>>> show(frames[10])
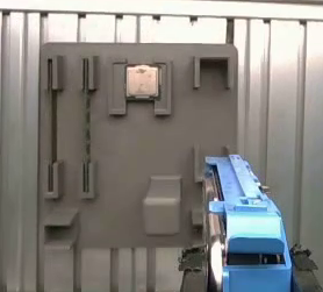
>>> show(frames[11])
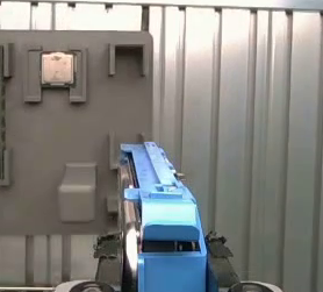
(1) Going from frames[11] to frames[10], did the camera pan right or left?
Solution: Left.
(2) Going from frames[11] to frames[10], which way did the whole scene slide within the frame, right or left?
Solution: Right.
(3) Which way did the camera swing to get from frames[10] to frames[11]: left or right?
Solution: Right.
